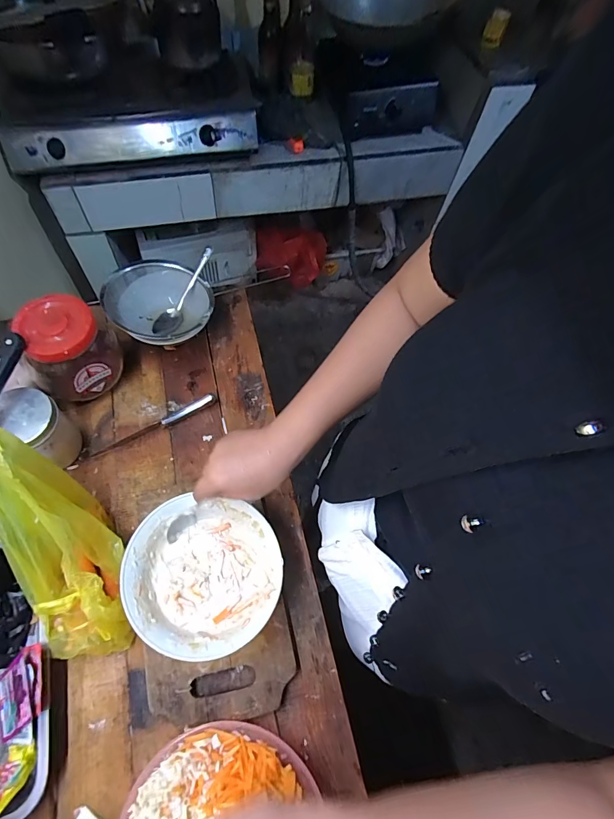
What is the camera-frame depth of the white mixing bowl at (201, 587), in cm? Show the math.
Edge pixels: (189, 493), (189, 662)
Actual size parallel to the image plane: about 21.4 cm
Apparent size = 662 - 493 = 169 px
Focal length: about 380 px
Depth = focal length * actual size / apparent size = 380 * 21.4 / 169 = 48.1 cm
